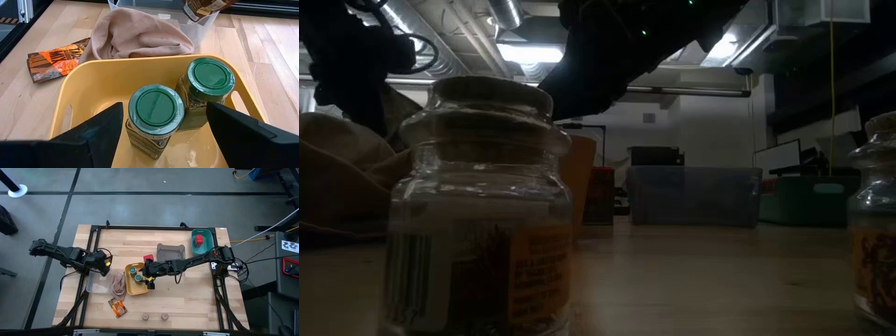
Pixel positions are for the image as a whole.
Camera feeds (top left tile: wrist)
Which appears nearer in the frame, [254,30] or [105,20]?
[105,20]

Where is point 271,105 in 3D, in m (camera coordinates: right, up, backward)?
(0.205, -0.034, -0.249)

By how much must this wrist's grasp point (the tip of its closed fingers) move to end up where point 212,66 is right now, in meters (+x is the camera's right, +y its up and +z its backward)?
(0.051, 0.036, -0.036)

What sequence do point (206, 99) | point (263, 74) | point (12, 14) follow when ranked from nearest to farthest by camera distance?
point (206, 99)
point (263, 74)
point (12, 14)

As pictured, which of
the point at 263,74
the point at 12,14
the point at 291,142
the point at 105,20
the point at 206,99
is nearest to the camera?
the point at 291,142

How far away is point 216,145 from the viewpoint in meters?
0.208

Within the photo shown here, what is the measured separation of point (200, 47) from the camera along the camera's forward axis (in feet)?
1.047

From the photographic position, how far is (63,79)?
0.847 feet

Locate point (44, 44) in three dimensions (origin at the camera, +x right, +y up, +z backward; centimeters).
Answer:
(-21.2, 8.1, -30.4)

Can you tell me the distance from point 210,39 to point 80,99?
290mm

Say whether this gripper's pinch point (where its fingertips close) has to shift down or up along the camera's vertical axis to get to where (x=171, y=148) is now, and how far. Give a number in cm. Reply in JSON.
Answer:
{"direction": "down", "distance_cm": 6.7}

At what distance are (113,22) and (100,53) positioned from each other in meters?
0.053

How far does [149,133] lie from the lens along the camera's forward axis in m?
0.109

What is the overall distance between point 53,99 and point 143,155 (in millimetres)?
165

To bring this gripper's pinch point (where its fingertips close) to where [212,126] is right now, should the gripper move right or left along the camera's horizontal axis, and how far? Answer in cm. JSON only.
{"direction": "right", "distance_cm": 3.0}

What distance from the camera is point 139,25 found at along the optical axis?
22.5cm

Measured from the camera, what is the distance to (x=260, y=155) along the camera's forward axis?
6.1 cm

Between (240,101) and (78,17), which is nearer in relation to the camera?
(240,101)

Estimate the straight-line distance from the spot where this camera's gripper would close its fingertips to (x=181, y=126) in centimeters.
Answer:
10.2

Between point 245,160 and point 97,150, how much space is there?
6.8 cm

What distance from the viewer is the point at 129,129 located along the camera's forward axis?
0.134 meters

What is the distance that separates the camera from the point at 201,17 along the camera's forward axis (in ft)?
0.834

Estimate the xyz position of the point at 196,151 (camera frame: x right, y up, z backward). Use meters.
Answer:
(0.065, -0.091, -0.202)

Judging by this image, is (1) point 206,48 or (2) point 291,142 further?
(1) point 206,48

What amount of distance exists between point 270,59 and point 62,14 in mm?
479

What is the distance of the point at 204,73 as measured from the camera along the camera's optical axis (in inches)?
5.50

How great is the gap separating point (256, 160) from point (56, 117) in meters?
0.156
